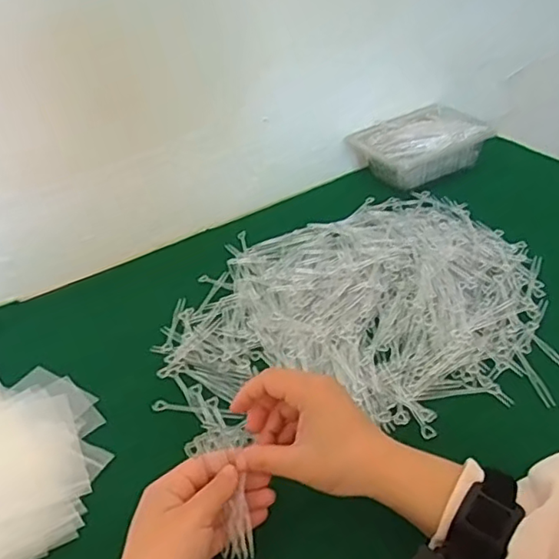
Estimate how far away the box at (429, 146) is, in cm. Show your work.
Opposite edges: (369, 169), (487, 123)
Physical size ~ 18.1 cm
Apparent size = sqrt((487 - 369)**2 + (169 - 123)**2) = 127 px
Focal length ~ 590 px
Depth = focal length * physical size / apparent size = 590 * 18.1 / 127 = 84.1 cm
